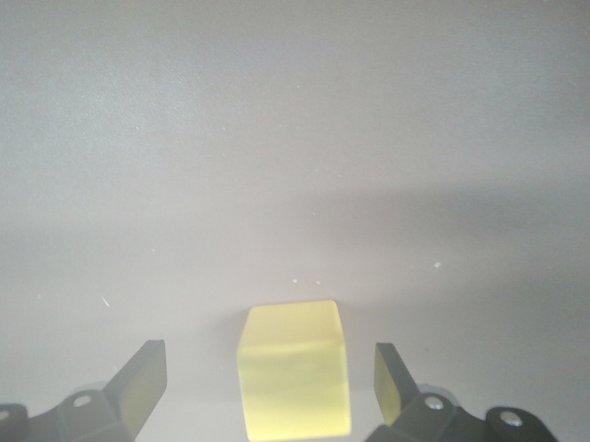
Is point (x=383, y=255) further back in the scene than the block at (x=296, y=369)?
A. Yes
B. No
A
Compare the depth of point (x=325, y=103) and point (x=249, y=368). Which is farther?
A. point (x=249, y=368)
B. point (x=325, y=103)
B
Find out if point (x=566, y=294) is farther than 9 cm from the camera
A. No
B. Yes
B
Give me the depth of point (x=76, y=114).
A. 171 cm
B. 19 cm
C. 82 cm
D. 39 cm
B
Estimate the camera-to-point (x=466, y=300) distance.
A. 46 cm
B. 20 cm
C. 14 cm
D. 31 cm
B
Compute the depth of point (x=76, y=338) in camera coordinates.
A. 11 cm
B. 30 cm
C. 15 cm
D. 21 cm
D
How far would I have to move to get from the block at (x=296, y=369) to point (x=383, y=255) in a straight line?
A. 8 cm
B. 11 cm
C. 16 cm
A
